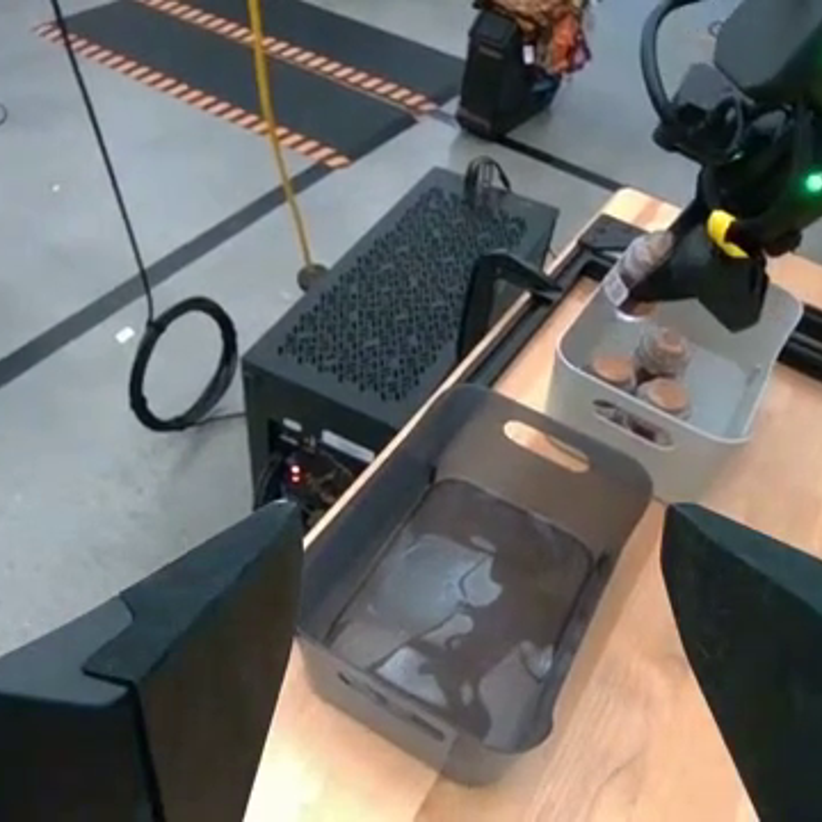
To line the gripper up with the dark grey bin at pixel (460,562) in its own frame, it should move 0.019 m to the right and 0.190 m down.
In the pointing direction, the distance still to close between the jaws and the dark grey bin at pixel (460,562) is 0.313 m.
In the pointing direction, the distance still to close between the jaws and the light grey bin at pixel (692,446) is 0.341 m.
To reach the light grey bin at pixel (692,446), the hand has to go right.
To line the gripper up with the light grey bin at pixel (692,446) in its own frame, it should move 0.167 m to the right and 0.122 m down.
